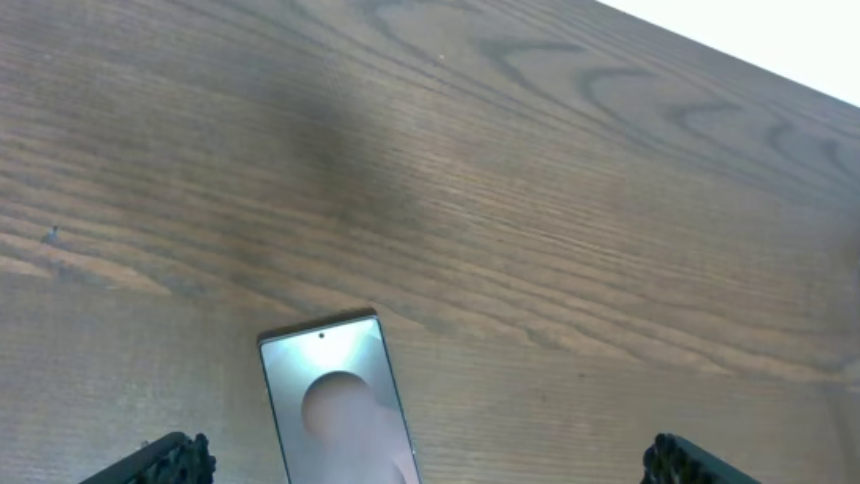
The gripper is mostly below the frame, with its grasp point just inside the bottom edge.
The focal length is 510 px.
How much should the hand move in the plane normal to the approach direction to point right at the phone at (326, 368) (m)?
0.06 metres left; 0.11 metres down
